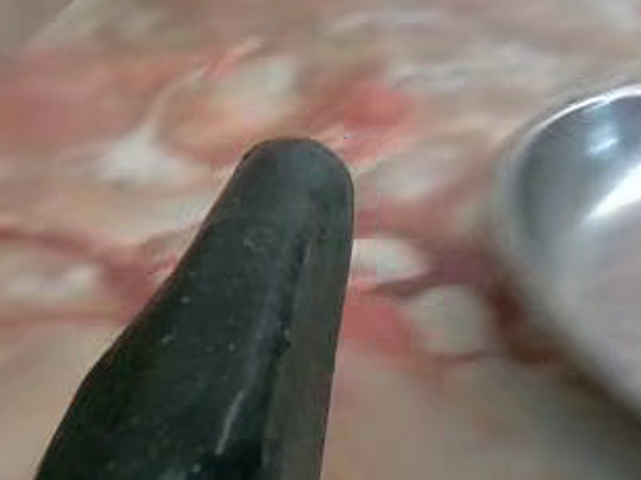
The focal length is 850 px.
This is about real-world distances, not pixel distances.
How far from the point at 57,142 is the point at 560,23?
0.845 ft

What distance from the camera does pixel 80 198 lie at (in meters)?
0.293

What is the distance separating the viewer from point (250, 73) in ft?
1.225

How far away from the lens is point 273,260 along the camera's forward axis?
75 millimetres

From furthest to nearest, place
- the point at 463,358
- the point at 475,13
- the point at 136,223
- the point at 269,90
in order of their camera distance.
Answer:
the point at 475,13 > the point at 269,90 > the point at 136,223 > the point at 463,358

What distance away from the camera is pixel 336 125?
0.332 m

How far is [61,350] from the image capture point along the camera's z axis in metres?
0.234

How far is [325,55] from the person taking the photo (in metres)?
0.391

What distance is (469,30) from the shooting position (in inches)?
16.45

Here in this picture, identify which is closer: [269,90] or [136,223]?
[136,223]

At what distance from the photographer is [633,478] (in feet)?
0.626

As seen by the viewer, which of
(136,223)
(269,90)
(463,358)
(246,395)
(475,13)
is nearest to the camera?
(246,395)

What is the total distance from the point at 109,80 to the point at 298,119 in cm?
8.8

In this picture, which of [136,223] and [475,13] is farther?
[475,13]

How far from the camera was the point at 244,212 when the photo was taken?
8.4cm

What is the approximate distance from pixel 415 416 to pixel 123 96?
0.205 metres

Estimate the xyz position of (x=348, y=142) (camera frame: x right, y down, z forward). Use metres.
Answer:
(0.011, -0.037, 0.320)

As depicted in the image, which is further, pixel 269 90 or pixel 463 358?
pixel 269 90

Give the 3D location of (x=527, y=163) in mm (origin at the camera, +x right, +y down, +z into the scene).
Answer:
(61, -22, 244)

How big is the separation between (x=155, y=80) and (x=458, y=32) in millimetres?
151

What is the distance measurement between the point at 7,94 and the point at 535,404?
25.1cm

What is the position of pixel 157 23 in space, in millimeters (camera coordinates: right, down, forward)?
(-79, -107, 423)

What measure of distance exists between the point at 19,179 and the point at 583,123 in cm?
19.1
